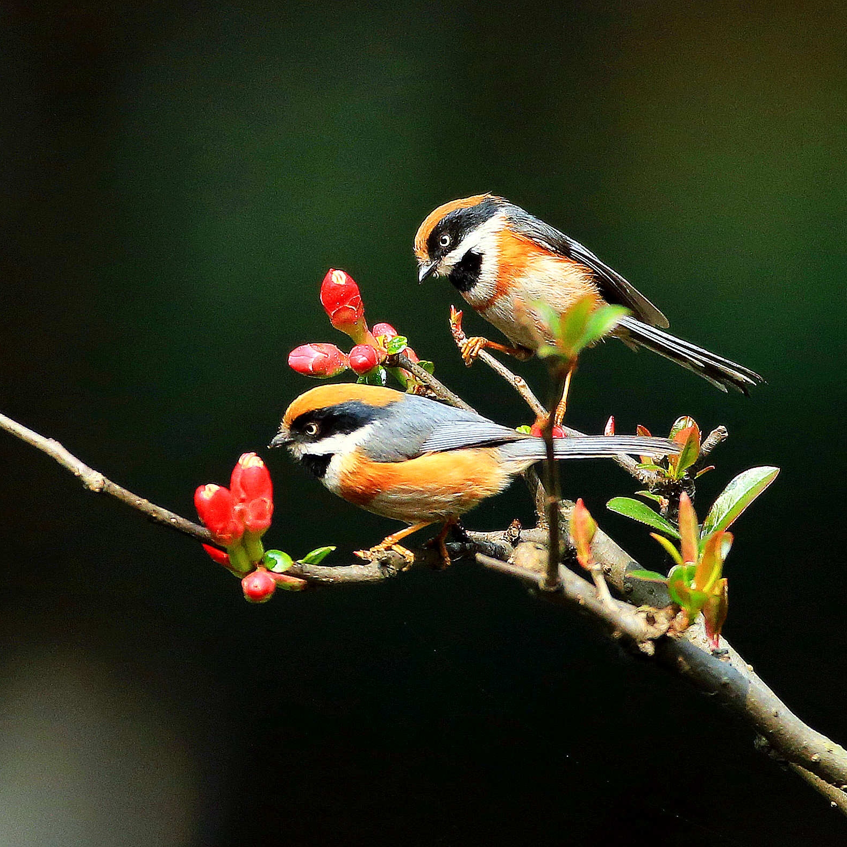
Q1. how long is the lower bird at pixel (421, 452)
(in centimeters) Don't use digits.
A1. Ten centimetres.

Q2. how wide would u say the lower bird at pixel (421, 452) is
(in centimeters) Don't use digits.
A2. Four centimetres.

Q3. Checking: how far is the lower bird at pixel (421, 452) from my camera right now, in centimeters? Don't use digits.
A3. Twenty-nine centimetres.

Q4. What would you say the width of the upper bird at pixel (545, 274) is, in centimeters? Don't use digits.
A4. Four centimetres.

